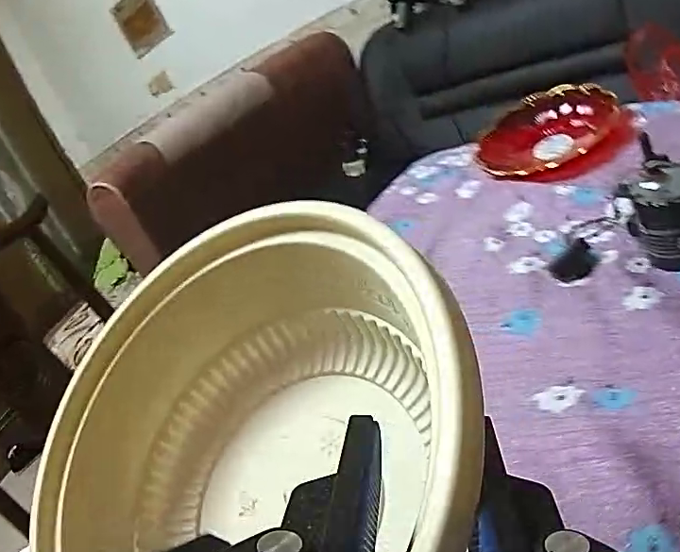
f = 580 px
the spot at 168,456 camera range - 7 in
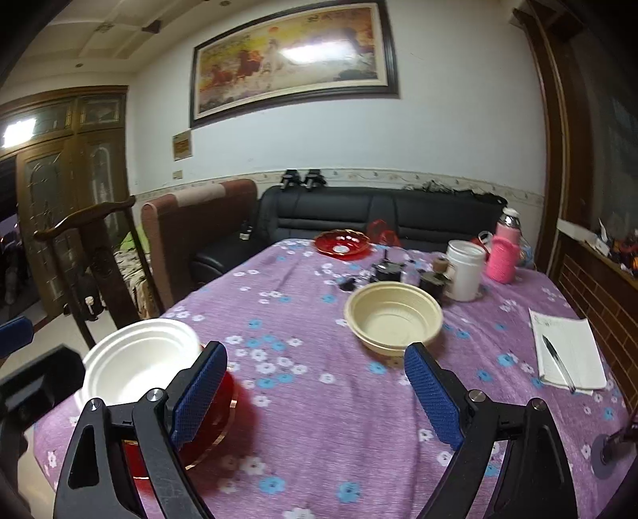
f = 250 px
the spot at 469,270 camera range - 16 in
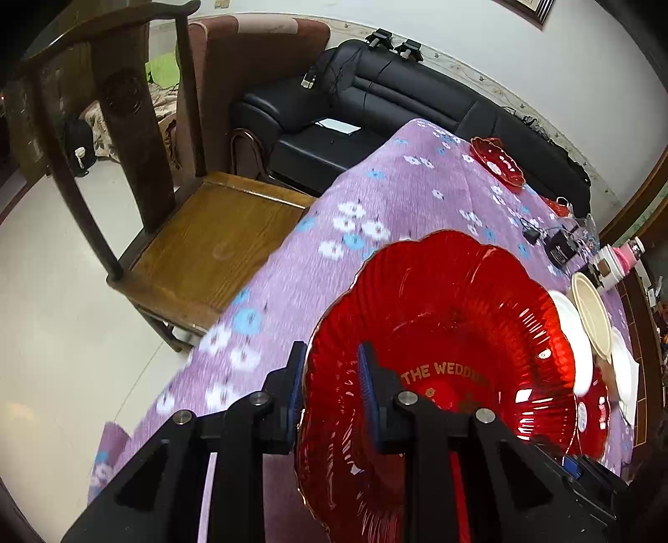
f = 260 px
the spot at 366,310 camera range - 5 in
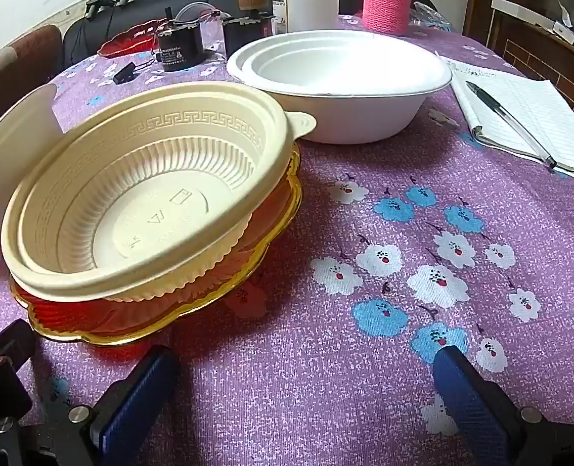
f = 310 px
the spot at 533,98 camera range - 10 in
